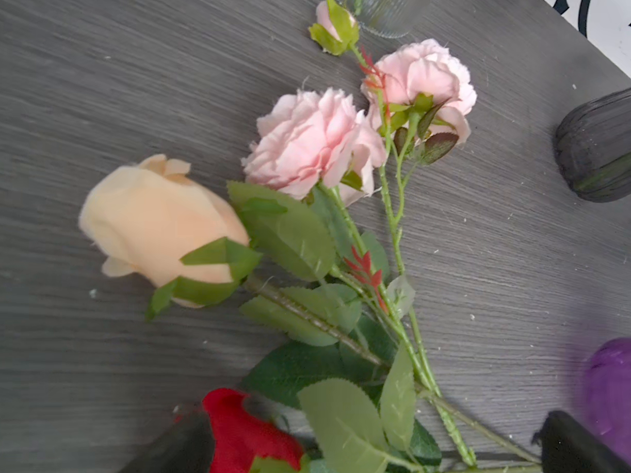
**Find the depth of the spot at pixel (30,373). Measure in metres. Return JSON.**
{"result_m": 0.152}

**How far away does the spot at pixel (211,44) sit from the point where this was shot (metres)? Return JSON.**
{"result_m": 0.212}

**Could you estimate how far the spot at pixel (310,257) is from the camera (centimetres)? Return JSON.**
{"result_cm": 16.5}

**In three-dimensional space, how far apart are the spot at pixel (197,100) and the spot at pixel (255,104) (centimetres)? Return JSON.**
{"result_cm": 3.2}

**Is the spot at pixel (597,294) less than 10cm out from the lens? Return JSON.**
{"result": false}

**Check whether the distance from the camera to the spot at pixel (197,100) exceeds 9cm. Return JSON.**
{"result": true}

